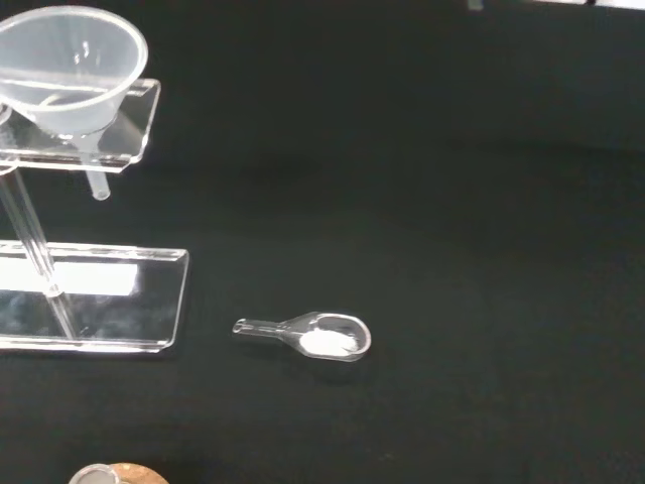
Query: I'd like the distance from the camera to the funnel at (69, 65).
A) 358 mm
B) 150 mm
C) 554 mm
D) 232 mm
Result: A)
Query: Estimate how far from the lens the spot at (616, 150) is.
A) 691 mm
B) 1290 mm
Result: A)
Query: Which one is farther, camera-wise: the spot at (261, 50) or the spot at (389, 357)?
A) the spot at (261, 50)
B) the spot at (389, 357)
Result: A)
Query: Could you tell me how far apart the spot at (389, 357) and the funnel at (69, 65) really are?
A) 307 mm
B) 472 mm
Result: A)
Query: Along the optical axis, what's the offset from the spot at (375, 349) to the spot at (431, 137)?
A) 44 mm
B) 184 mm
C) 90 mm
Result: B)
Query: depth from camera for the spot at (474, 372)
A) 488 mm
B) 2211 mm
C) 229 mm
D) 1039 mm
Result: A)
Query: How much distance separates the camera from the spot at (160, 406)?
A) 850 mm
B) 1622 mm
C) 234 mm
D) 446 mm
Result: D)
